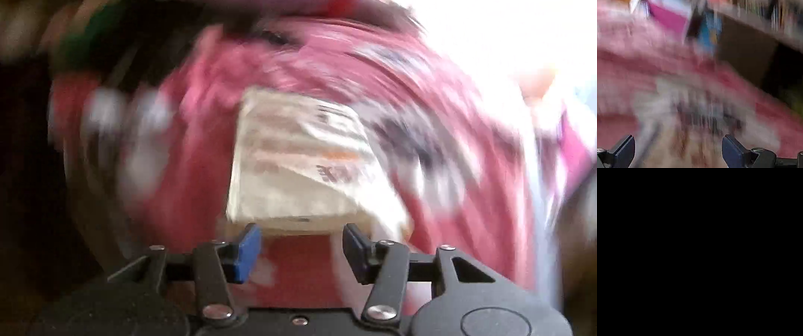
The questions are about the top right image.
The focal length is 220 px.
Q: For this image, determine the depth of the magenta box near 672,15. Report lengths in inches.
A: 73.6 in
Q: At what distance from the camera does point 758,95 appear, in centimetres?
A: 45.4 cm
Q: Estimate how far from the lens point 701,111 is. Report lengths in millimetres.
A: 327 mm
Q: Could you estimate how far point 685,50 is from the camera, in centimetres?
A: 53.9 cm
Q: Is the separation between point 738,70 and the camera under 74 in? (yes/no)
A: yes
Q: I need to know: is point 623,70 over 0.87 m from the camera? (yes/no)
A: no
